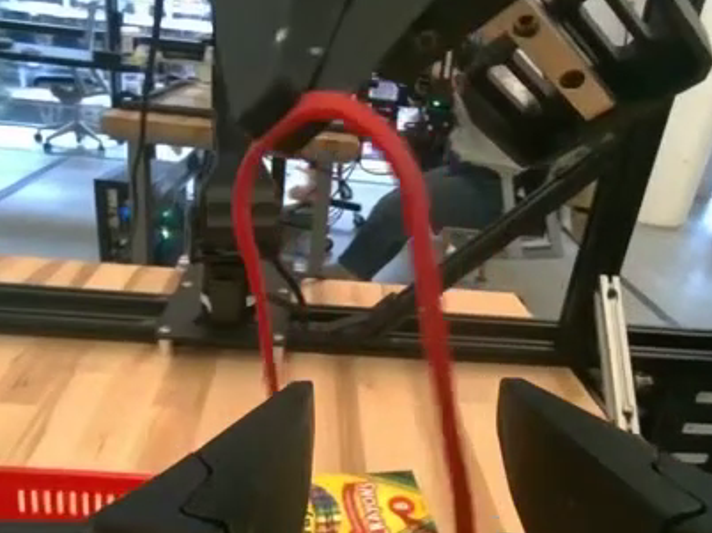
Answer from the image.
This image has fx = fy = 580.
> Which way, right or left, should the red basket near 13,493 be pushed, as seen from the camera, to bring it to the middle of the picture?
Right
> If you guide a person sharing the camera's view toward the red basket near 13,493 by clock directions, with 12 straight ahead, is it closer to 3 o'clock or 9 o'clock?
9 o'clock
